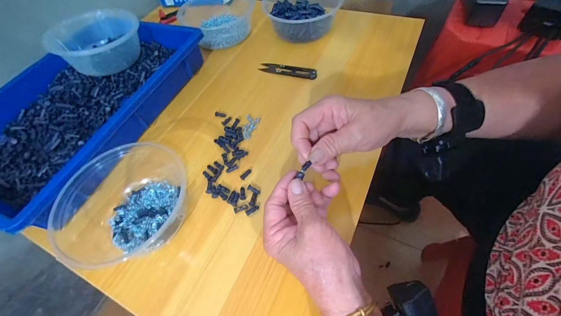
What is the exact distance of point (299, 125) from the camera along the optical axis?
0.798 ft

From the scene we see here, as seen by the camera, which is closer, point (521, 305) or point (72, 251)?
point (521, 305)

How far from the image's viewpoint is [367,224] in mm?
777

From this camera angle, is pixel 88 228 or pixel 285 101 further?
pixel 285 101

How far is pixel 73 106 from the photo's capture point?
1.347ft

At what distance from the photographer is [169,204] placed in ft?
1.001

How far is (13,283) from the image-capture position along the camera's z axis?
536 millimetres

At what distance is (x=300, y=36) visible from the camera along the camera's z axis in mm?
455

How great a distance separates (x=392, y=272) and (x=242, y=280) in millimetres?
589

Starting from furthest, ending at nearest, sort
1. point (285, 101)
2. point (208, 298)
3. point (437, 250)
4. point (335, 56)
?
point (437, 250) > point (335, 56) > point (285, 101) > point (208, 298)

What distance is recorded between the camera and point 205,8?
1.921ft

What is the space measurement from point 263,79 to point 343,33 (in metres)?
0.190

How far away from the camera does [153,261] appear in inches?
11.15

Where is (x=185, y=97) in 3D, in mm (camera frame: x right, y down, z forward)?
(-161, -102, 434)

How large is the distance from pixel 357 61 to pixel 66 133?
46.9 cm

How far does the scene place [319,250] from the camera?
0.207m

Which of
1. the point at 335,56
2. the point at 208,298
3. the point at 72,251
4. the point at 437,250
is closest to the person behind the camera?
the point at 208,298

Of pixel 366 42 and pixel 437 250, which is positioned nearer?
pixel 366 42

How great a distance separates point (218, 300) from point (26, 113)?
0.438m

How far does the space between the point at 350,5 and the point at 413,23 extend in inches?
19.86

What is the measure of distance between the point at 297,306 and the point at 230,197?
137mm

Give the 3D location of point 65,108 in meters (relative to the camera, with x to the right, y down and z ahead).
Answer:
(-0.339, -0.078, 0.406)

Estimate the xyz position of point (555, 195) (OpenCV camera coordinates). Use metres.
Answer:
(0.213, 0.029, 0.199)
